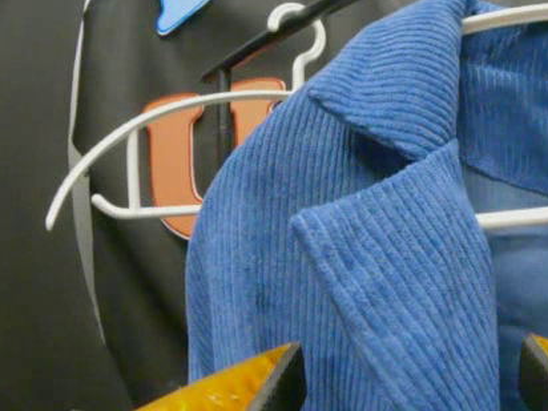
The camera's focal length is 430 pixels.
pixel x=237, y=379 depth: 0.124 m
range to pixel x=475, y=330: 0.104 m
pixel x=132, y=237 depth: 0.825 m
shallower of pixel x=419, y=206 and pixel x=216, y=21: pixel x=419, y=206
